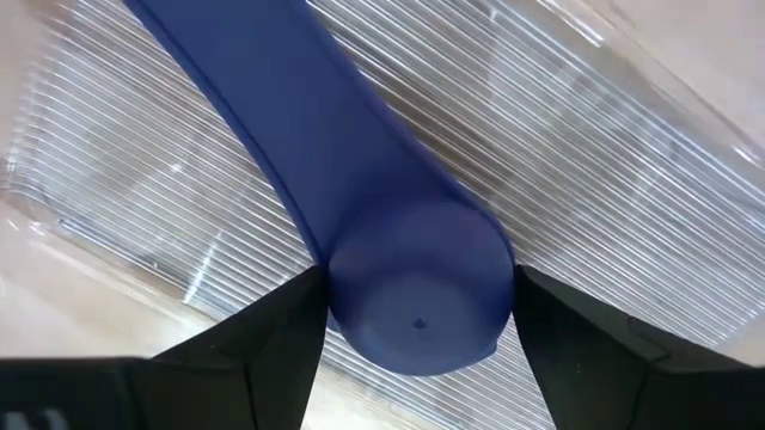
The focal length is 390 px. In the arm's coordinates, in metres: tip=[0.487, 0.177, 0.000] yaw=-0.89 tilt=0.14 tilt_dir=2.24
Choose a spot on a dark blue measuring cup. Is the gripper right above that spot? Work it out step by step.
Dark blue measuring cup: pixel (412, 299)
Spot straight below the gripper: (425, 283)
Offset right in the picture ~ -0.002 m
Offset up in the picture ~ 0.004 m
Picture right, in the arm's axes = (cos(yaw), sin(yaw)) = (cos(-0.89), sin(-0.89)) = (0.629, -0.777)
Picture up, in the arm's axes = (-sin(yaw), cos(yaw)) = (0.777, 0.629)
Move = offset right * picture right + offset up * picture up = -0.002 * (0.629, -0.777) + 0.004 * (0.777, 0.629) = (0.002, 0.004) m
Goal = tip + move = (0.487, 0.177) + (0.002, 0.004) = (0.489, 0.181) m
Length of the move = sqrt(0.002**2 + 0.004**2) = 0.004 m
Lined up (within 0.02 m)? 0.004 < 0.02, so yes
